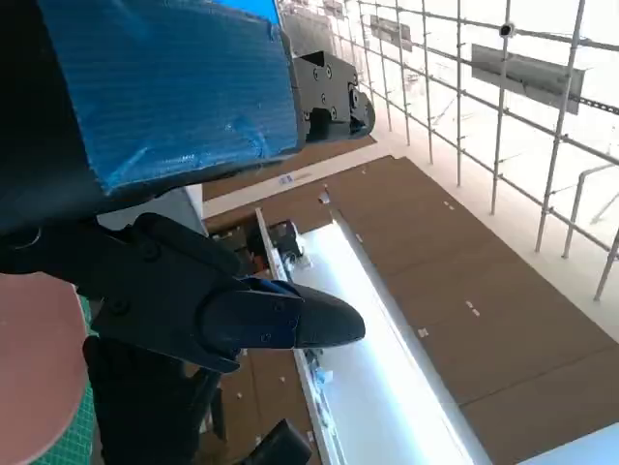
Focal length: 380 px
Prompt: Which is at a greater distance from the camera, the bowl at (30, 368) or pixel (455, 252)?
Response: Pixel (455, 252).

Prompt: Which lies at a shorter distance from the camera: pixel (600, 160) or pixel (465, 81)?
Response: Pixel (600, 160).

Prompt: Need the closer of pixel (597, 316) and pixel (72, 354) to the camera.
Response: Pixel (72, 354).

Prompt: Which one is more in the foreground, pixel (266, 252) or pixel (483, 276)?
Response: Pixel (483, 276).

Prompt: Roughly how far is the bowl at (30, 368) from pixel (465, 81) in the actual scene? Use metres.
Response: 3.64 m.

